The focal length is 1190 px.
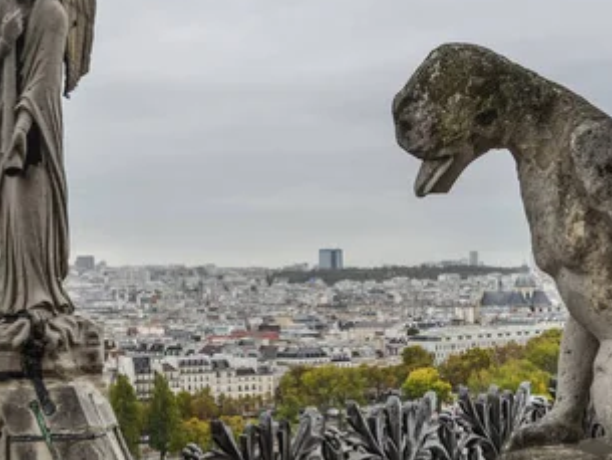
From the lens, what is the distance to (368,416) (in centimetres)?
586

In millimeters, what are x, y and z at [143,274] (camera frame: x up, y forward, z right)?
(-2862, 78094, -10579)

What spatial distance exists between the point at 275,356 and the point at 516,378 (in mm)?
15156

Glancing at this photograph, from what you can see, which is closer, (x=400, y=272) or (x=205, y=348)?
(x=205, y=348)

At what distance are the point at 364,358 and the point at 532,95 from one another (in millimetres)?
17018

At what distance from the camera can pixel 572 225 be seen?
9.70 feet

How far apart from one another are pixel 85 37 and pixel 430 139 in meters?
4.01

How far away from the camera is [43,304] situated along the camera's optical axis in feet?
20.3

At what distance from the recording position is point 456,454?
6.13 metres

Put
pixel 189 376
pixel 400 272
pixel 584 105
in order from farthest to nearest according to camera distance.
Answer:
1. pixel 400 272
2. pixel 189 376
3. pixel 584 105

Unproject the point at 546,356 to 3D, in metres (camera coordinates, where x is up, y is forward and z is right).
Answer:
(-1.30, 12.13, 2.47)

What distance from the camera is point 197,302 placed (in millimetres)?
60741

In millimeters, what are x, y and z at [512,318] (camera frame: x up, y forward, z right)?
(-2260, 30260, 5290)

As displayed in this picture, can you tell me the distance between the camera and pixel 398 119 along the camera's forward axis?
123 inches

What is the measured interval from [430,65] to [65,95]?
3895 millimetres

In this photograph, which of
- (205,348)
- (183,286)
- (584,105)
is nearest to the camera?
(584,105)

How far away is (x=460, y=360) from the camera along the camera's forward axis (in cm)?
1471

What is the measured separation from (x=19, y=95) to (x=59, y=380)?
59.0 inches

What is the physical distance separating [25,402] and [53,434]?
0.23 m

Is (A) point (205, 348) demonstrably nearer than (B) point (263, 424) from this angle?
No

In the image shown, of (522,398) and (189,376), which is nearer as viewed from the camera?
(522,398)

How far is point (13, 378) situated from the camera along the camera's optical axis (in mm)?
6070

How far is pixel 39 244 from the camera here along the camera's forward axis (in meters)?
6.18
